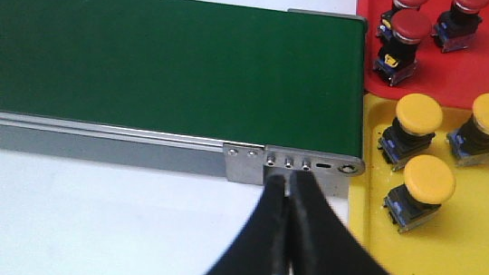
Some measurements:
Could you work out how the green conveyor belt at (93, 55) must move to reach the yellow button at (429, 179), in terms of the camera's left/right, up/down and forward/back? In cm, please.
27.6cm right, 9.6cm down and 6.2cm back.
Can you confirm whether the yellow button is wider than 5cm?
No.
